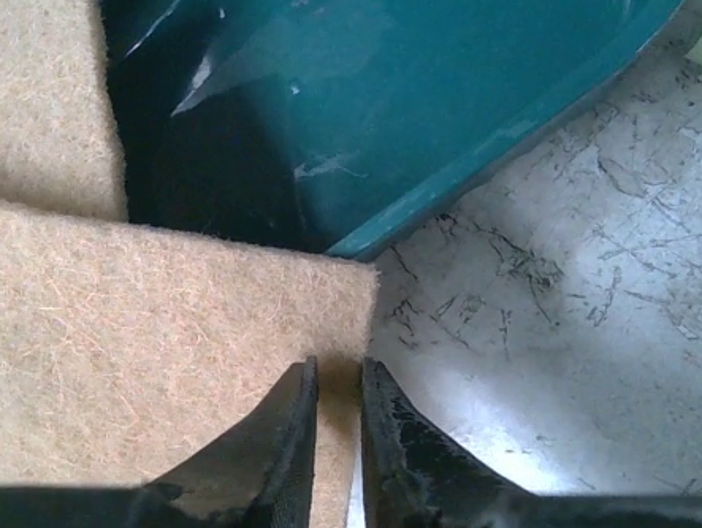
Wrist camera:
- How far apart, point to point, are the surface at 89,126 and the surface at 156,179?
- 0.072 metres
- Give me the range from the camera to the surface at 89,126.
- 0.184 metres
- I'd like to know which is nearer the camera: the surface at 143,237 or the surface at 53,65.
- the surface at 143,237
